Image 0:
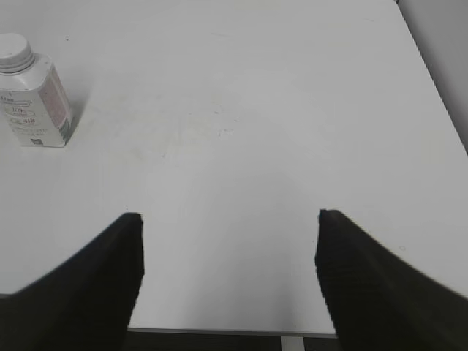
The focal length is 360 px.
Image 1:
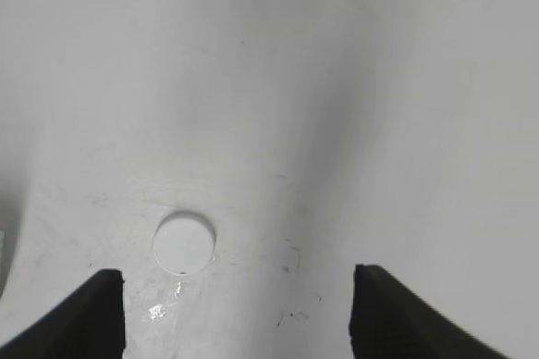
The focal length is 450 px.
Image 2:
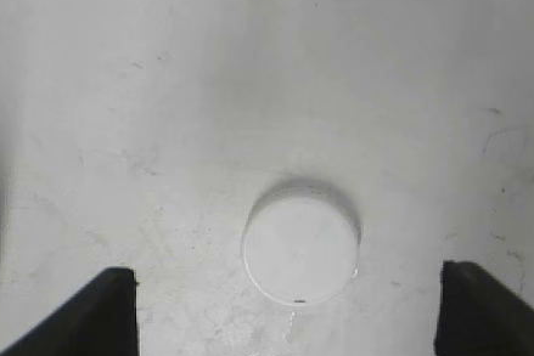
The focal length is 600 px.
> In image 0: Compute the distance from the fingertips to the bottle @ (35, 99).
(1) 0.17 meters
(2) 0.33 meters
(2) 0.33 meters
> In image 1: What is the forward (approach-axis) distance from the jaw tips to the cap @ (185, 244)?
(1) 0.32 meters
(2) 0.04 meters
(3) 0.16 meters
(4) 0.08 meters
(3) 0.16 meters
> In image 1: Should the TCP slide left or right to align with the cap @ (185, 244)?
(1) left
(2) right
(1) left
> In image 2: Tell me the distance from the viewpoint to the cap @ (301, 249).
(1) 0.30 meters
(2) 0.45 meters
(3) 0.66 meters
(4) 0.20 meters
(4) 0.20 meters
